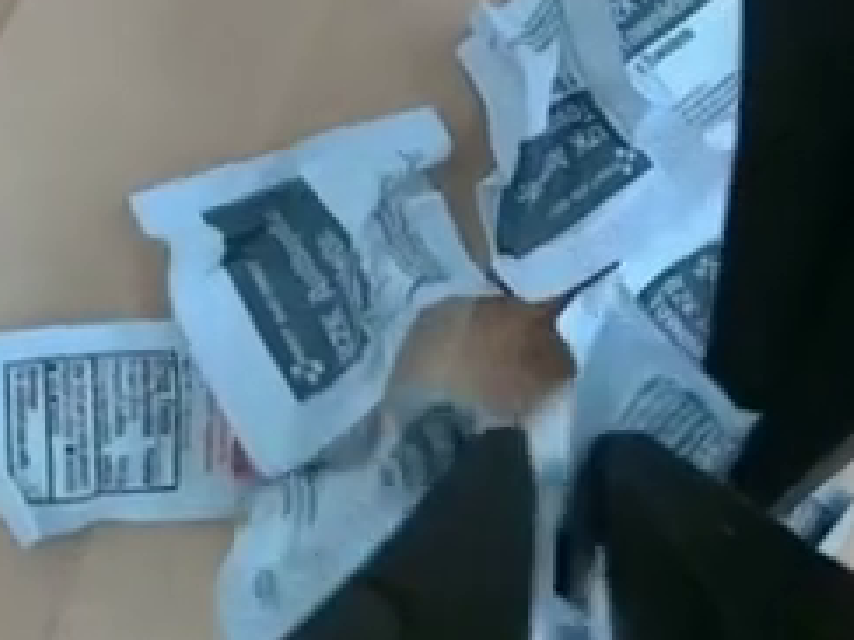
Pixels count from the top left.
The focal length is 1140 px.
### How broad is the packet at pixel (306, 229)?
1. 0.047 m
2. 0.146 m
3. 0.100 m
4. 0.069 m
1.

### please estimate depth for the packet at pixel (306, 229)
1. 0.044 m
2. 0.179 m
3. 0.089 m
2.

